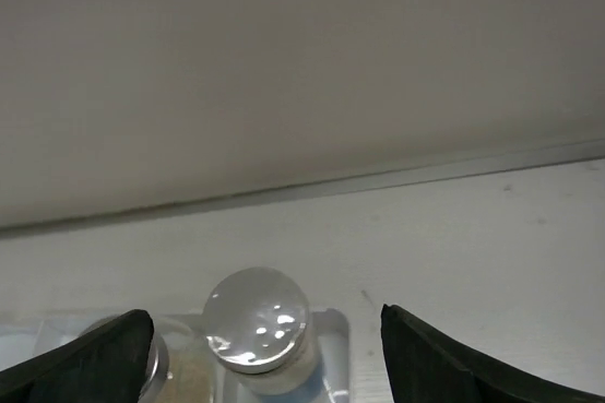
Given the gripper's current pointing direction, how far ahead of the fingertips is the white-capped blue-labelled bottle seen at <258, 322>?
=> 3.6 cm
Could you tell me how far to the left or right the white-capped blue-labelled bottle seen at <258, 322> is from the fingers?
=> Left: 0.6 cm
